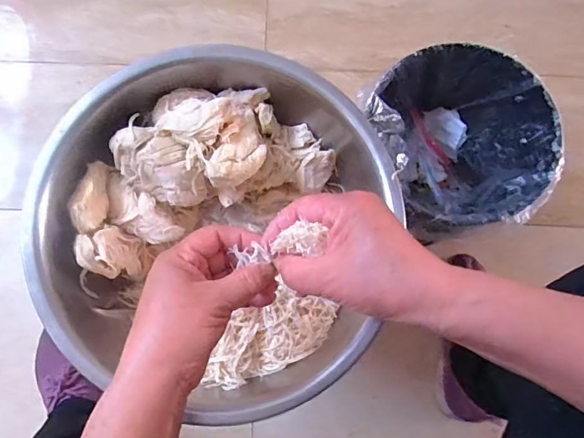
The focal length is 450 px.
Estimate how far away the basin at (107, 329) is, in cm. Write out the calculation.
Endpoints: (23, 220), (404, 220)
Real span ≈ 38.3 cm
Span in the image = 404 - 23 = 381 px
Depth = focal length * real span / span in the image = 450 * 38.3 / 381 = 45.2 cm
